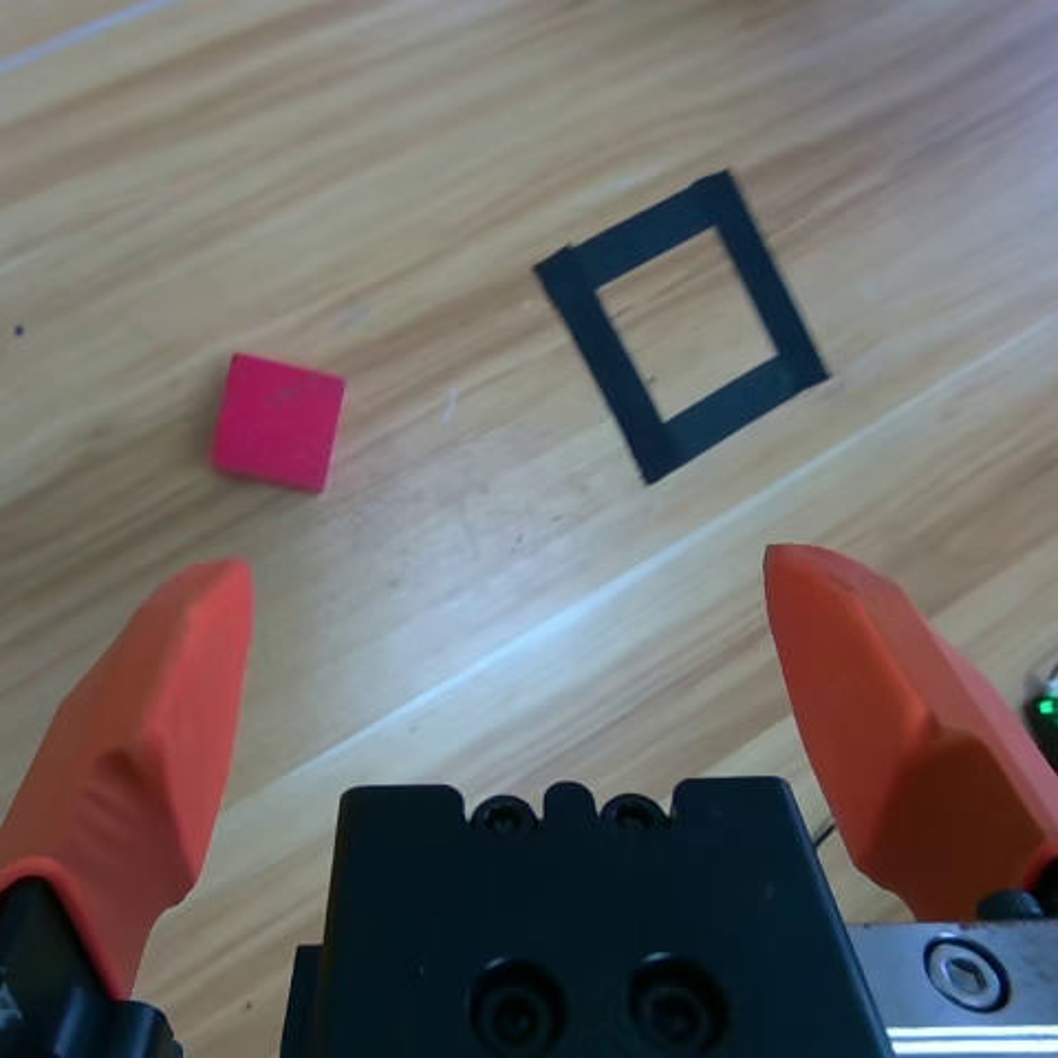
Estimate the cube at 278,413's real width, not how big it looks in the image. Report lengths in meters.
About 0.040 m, judging by the image.
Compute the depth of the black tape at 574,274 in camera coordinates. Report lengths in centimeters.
I'd estimate 36.1 cm.
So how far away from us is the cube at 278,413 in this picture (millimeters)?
Depth: 296 mm.
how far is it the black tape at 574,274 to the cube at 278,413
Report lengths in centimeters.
Around 14.4 cm, point to point.
